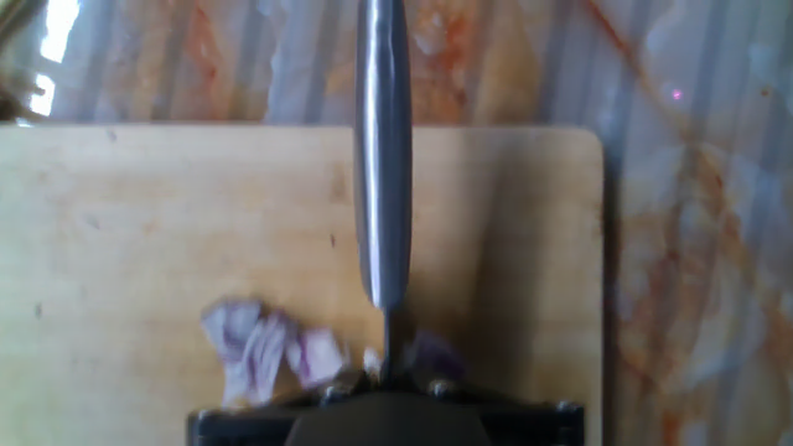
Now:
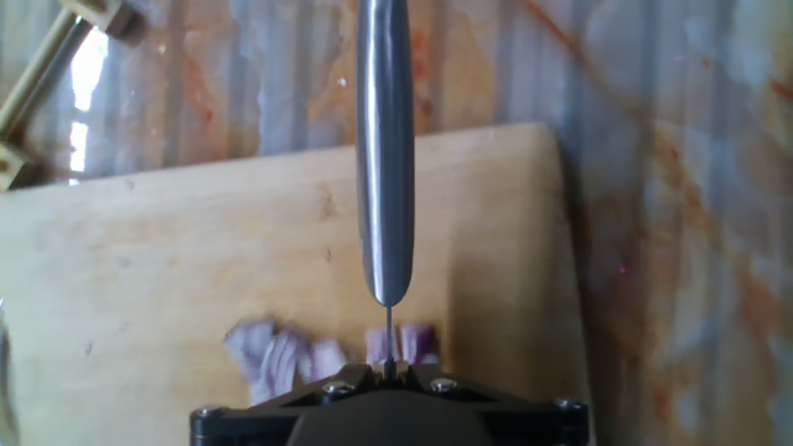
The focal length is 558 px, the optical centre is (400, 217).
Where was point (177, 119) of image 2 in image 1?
[178, 69]
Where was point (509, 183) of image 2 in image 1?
[540, 191]
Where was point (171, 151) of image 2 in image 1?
[163, 106]
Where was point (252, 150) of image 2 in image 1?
[257, 116]
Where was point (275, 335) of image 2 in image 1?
[262, 318]
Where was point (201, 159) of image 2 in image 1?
[200, 117]
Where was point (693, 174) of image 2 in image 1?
[729, 204]
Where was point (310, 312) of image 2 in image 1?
[305, 303]
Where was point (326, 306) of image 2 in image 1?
[324, 299]
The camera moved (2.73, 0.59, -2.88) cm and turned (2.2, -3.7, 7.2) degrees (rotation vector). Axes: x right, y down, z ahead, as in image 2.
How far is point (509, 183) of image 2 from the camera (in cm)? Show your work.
In image 1: (540, 191)
Lens distortion: small
Without the rotation = (540, 191) rotated by (-2.2, 3.7, -7.2) degrees = (576, 192)
Shift in x = 576 - 509 = 67 px
Pixels from centre = 576 - 400 = 176 px
Depth = (focal length × move right - pixels from centre × move ahead) / shift = (558 × 2.73 - 176 × (-2.88)) / 67 = (1523.34 - (-506.88)) / 67 = 2030.22 / 67 = 30.3 cm
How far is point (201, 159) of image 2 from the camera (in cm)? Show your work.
In image 1: (200, 117)
Lens distortion: small
Without the rotation = (200, 117) rotated by (-2.2, 3.7, -7.2) degrees = (231, 164)
Shift in x = 231 - 201 = 30 px
Pixels from centre = 231 - 400 = -169 px
Depth = (focal length × move right - pixels from centre × move ahead) / shift = (558 × 2.73 - (-169) × (-2.88)) / 30 = (1523.34 - 486.72) / 30 = 1036.62 / 30 = 34.6 cm
